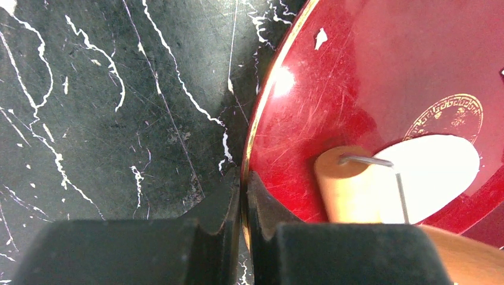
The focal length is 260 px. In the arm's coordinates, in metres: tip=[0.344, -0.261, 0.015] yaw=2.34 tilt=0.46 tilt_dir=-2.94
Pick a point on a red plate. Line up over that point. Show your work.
Red plate: at (399, 81)
Going straight down, the gripper lands at: (243, 174)
Offset right in the picture ≈ 0.093 m
Offset up in the picture ≈ 0.050 m
Picture right, in the arm's axes = (cos(yaw), sin(yaw)) = (cos(2.34), sin(2.34)) = (-0.696, 0.718)
Picture up, in the arm's axes = (-sin(yaw), cos(yaw)) = (-0.718, -0.696)
Move = offset right × picture right + offset up × picture up = 0.093 × (-0.696, 0.718) + 0.050 × (-0.718, -0.696) = (-0.101, 0.032) m
Target = tip + move = (0.344, -0.261) + (-0.101, 0.032) = (0.243, -0.229) m
Length of the move = √((-0.101)² + 0.032²) = 0.106 m
Lined up already (within 0.02 m)? 0.106 ≥ 0.02, so no
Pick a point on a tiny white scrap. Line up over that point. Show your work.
Tiny white scrap: at (323, 35)
Going straight down, the gripper lands at: (243, 174)
Offset right in the picture ≈ 0.040 m
Offset up in the picture ≈ 0.074 m
Picture right, in the arm's axes = (cos(yaw), sin(yaw)) = (cos(2.34), sin(2.34)) = (-0.696, 0.718)
Picture up, in the arm's axes = (-sin(yaw), cos(yaw)) = (-0.718, -0.696)
Move = offset right × picture right + offset up × picture up = 0.040 × (-0.696, 0.718) + 0.074 × (-0.718, -0.696) = (-0.081, -0.023) m
Target = tip + move = (0.344, -0.261) + (-0.081, -0.023) = (0.263, -0.284) m
Length of the move = √((-0.081)² + (-0.023)²) = 0.084 m
Lined up already (within 0.02 m)? 0.084 ≥ 0.02, so no
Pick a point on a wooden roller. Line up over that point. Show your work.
Wooden roller: at (473, 260)
Going straight down, the gripper lands at: (243, 174)
Offset right in the picture ≈ 0.102 m
Offset up in the picture ≈ -0.025 m
Picture right, in the arm's axes = (cos(yaw), sin(yaw)) = (cos(2.34), sin(2.34)) = (-0.696, 0.718)
Picture up, in the arm's axes = (-sin(yaw), cos(yaw)) = (-0.718, -0.696)
Move = offset right × picture right + offset up × picture up = 0.102 × (-0.696, 0.718) + (-0.025) × (-0.718, -0.696) = (-0.053, 0.091) m
Target = tip + move = (0.344, -0.261) + (-0.053, 0.091) = (0.291, -0.170) m
Length of the move = √((-0.053)² + 0.091²) = 0.105 m
Lined up already (within 0.02 m)? 0.105 ≥ 0.02, so no
